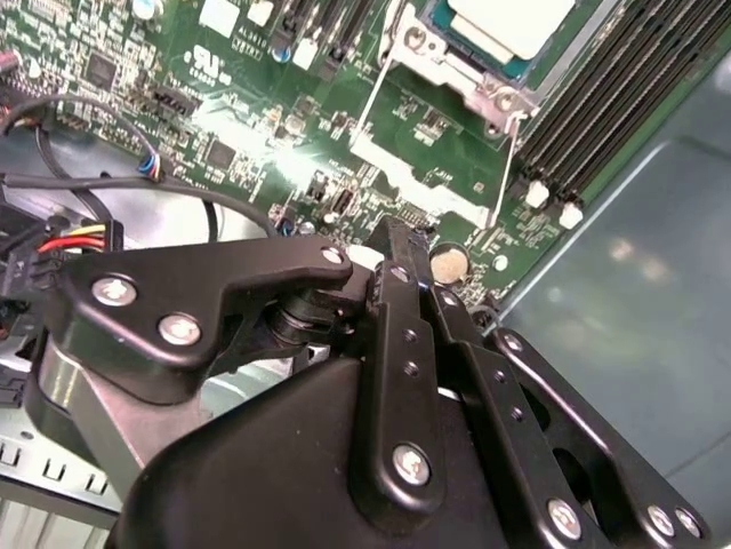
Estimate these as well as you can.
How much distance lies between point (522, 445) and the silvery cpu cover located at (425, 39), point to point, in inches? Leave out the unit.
6.2
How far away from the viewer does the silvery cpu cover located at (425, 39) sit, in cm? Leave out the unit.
17.8
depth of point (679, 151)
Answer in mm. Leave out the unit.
186
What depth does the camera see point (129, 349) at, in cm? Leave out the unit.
6.3
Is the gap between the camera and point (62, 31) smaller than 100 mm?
nope
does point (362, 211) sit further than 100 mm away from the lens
yep
